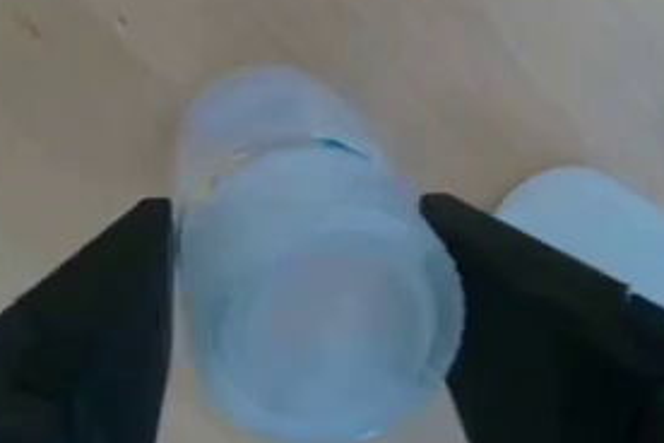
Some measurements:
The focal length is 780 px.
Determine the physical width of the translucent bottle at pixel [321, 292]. 1.1 in
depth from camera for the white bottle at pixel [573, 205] 6.1 in
